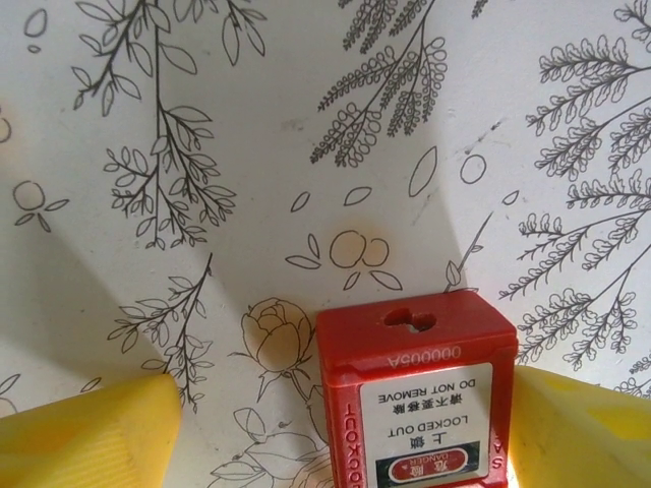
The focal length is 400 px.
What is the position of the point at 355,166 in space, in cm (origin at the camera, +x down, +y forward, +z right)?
(-1.6, 8.2, 0.6)

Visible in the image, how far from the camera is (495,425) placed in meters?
0.083

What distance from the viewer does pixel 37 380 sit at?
3.46 inches

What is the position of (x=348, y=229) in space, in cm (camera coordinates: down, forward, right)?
(-0.3, 8.6, 0.4)

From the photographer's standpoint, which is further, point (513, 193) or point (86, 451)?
point (513, 193)

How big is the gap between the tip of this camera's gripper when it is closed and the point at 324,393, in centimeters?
1.2

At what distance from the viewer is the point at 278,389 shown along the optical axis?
0.097 m

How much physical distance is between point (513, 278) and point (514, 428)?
0.034m

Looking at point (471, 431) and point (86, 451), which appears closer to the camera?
point (86, 451)

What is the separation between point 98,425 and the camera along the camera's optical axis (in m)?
0.068

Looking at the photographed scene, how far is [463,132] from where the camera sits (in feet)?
0.273

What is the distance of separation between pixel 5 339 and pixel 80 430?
32 millimetres

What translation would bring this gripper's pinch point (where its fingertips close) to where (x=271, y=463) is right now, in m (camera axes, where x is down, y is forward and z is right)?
(0.023, 0.009, -0.017)

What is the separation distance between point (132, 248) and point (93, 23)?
0.042 metres

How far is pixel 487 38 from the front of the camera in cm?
7.8

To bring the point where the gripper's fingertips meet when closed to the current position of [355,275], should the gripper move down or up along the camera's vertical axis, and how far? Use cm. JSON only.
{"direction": "up", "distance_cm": 2.7}

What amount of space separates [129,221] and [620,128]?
10.8cm

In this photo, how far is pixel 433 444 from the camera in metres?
0.083

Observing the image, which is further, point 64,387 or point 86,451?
point 64,387

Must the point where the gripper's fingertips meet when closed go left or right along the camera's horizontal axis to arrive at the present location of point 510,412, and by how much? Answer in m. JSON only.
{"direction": "right", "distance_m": 0.036}

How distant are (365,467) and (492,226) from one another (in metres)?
0.060

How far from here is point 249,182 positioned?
0.081 meters

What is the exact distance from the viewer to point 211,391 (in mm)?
94

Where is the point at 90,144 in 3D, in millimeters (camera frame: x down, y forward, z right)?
(-19, 75, -45)
